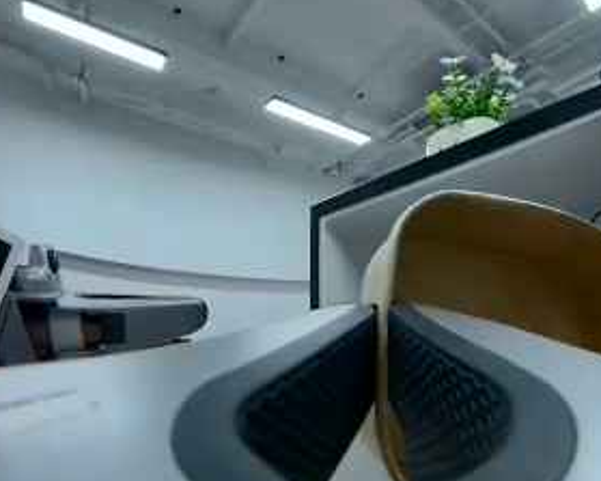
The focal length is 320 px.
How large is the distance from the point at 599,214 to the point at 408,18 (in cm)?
287.1

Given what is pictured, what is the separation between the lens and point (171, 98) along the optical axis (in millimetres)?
3337

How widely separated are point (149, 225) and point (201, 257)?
63.7 centimetres

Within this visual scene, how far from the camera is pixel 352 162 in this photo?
4308 millimetres

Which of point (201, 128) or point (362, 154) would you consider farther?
point (362, 154)

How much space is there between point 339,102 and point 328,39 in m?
0.874

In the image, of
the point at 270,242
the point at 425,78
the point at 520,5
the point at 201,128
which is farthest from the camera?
the point at 270,242

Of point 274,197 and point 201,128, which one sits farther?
point 274,197

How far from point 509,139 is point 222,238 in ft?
12.389

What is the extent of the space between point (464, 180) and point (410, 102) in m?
3.775

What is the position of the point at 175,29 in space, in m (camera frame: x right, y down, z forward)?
(-1.209, -1.766, 2.513)

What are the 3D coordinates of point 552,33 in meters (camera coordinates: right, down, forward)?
(1.921, -1.542, 1.671)

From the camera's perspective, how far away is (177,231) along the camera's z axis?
3617 millimetres

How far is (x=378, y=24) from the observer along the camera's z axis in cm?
246.3

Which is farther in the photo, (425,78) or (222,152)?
(222,152)

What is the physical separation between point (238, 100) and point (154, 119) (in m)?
1.010

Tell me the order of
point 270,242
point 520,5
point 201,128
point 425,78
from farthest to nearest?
1. point 270,242
2. point 201,128
3. point 425,78
4. point 520,5

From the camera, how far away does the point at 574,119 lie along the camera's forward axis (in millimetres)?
181

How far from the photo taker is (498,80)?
33.1cm

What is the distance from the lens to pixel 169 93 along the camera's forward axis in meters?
3.327

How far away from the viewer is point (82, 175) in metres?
3.188

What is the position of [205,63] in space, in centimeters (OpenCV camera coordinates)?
(-93.5, -154.0, 272.2)

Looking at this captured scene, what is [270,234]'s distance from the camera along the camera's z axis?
414.1 centimetres
